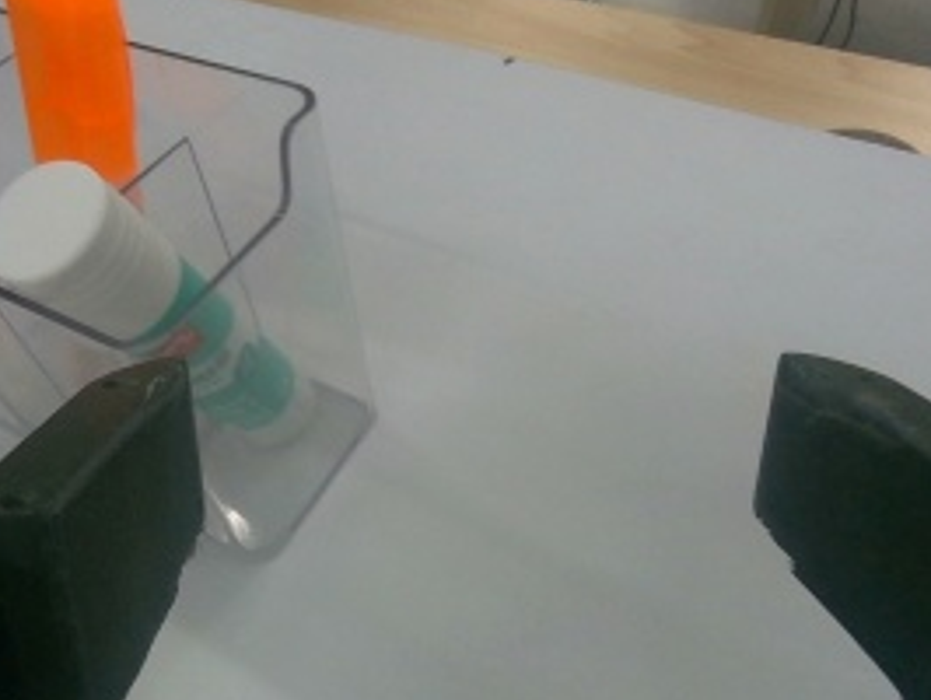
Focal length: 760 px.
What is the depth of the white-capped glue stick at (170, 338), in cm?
15.7
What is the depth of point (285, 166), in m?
0.144
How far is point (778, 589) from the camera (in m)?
0.185
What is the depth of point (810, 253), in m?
0.254
